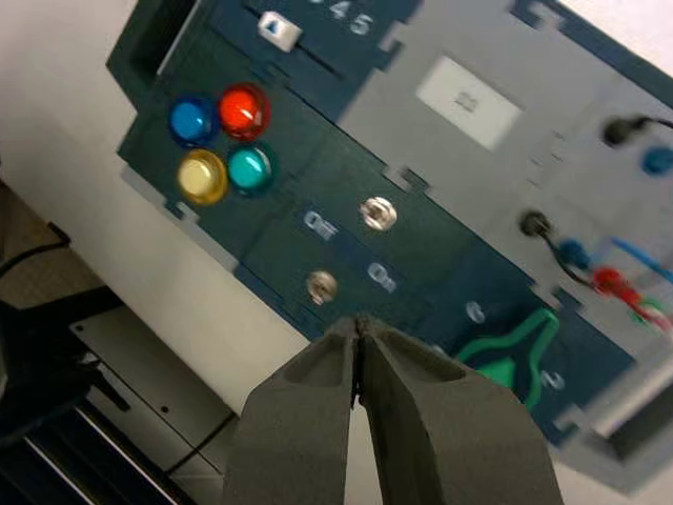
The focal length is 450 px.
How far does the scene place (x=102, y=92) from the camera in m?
0.381

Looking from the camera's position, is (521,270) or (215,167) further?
(215,167)

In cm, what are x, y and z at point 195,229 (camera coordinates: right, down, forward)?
(-8.9, -1.4, 27.9)

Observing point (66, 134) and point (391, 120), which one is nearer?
point (391, 120)

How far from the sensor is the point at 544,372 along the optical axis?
0.237 meters

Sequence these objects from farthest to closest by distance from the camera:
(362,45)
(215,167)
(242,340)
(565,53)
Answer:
(242,340) → (215,167) → (362,45) → (565,53)

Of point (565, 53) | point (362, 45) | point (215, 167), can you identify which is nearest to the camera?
point (565, 53)

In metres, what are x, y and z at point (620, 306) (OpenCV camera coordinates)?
(0.142, 0.027, 0.224)

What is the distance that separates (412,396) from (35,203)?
45.9 centimetres

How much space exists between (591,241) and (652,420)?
104mm

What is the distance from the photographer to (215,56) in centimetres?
26.0

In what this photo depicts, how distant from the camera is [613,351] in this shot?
0.228 meters

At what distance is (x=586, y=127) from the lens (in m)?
0.218

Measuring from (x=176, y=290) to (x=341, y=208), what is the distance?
201 mm

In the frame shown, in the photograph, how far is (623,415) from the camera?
24.6 cm

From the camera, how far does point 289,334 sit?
0.351 metres

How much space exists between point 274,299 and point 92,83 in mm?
272

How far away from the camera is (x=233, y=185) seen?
0.263m

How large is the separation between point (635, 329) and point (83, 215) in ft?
1.403

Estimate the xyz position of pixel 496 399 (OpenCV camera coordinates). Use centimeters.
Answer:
(2.9, 2.6, 8.0)

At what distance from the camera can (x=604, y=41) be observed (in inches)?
8.34

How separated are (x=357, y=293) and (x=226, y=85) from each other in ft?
0.471

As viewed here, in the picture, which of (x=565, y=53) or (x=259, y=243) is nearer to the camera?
(x=565, y=53)
